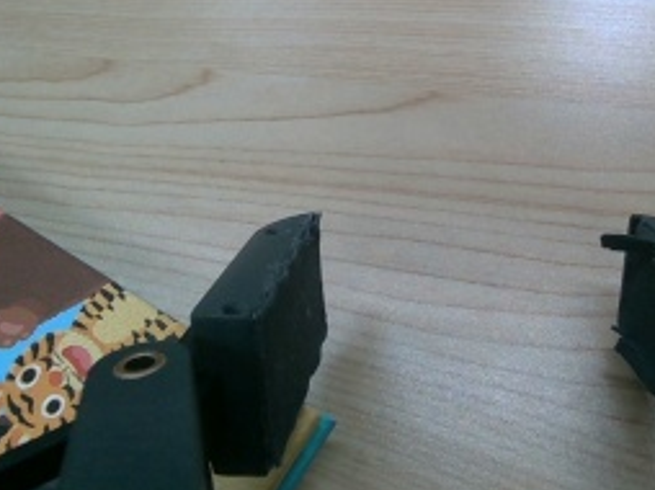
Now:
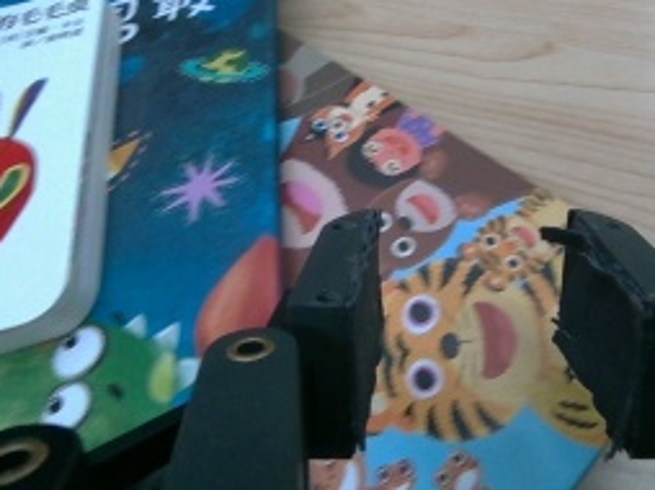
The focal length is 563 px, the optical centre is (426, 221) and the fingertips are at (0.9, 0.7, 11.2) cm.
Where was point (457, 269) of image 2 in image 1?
out of view
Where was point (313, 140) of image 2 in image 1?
out of view
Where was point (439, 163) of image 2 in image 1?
out of view
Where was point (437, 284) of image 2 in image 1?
out of view
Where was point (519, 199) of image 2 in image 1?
[80, 304]
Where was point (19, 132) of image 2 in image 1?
out of view
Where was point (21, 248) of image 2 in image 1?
out of view
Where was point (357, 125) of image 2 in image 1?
out of view
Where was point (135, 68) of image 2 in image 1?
out of view
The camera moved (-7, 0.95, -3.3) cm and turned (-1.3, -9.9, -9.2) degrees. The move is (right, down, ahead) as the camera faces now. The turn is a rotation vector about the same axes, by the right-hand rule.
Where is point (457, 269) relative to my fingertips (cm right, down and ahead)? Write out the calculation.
In image 1: out of view, so can't triangulate
Estimated depth ≈ 13.7 cm
Right of the camera = (x − centre x) × depth / focal length = (457 − 426) × 13.7 / 563 = 0.8 cm
Down from the camera = (y − centre y) × depth / focal length = (269 − 221) × 13.7 / 563 = 1.2 cm
From the fingertips = (right, down, depth) − fingertips = (0.8, 1.2, 13.7) − (0.9, 0.7, 11.2) = (-0.1, 0.5, 2.5) cm
Between the fingers? no
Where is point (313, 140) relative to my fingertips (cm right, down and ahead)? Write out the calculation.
In image 1: out of view, so can't triangulate
Estimated depth ≈ 16.7 cm
Right of the camera = (x − centre x) × depth / focal length = (313 − 426) × 16.7 / 563 = -3.4 cm
Down from the camera = (y − centre y) × depth / focal length = (140 − 221) × 16.7 / 563 = -2.4 cm
From the fingertips = (right, down, depth) − fingertips = (-3.4, -2.4, 16.7) − (0.9, 0.7, 11.2) = (-4.3, -3.1, 5.5) cm
Between the fingers? no
